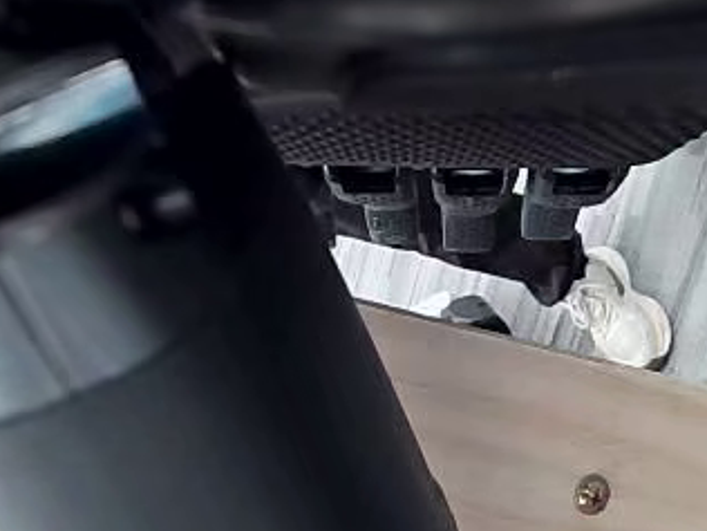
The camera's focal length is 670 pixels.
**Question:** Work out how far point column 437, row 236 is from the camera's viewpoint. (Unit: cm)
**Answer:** 13.6 centimeters.

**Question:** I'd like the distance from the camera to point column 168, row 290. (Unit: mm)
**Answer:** 48 millimeters.

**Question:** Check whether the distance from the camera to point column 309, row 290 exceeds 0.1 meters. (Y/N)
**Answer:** N.

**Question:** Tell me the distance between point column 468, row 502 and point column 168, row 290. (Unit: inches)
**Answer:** 3.8 inches.

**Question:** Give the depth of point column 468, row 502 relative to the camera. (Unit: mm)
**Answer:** 127 millimeters.

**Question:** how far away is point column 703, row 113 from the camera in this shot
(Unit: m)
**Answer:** 0.065 meters.

